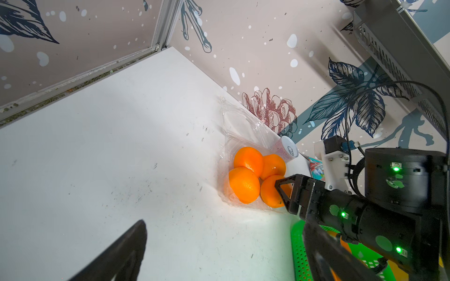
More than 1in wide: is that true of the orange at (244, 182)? Yep
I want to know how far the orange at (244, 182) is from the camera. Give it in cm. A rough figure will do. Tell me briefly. From the viewpoint of this photo, the orange at (244, 182) is 32cm away.
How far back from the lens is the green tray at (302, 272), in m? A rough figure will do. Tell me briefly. The z-distance from the camera to the green tray at (302, 272) is 0.33m.
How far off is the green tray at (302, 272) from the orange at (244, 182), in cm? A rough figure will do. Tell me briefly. Between the orange at (244, 182) and the green tray at (302, 272), the distance is 22cm.
